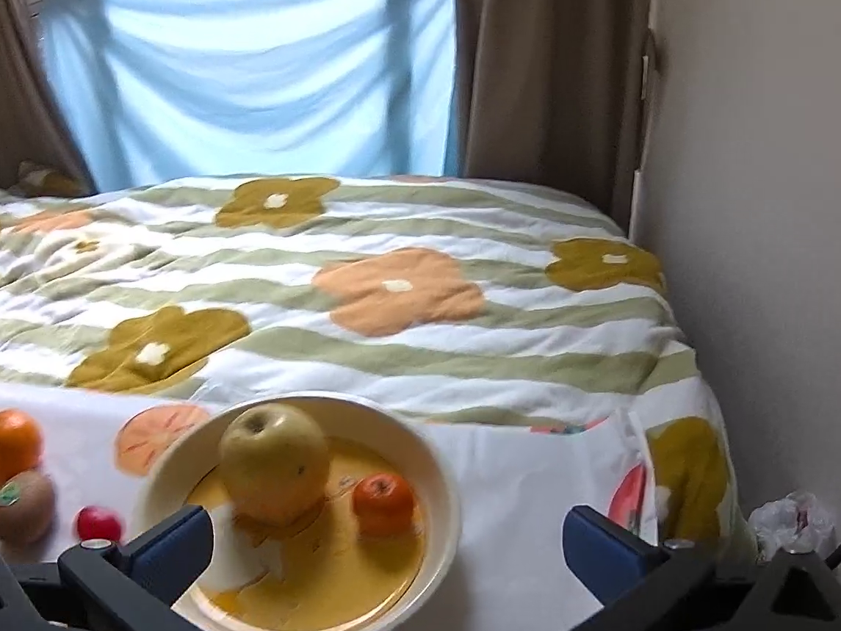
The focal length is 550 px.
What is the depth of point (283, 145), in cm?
153.2
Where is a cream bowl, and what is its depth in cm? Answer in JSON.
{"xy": [442, 518], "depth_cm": 32.0}
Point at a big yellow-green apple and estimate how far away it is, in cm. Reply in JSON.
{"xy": [275, 474], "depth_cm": 31.4}
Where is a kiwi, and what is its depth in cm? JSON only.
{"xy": [21, 507], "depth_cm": 30.9}
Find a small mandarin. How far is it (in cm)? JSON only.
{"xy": [383, 505], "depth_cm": 32.2}
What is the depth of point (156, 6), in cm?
124.9
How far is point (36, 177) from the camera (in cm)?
147.8
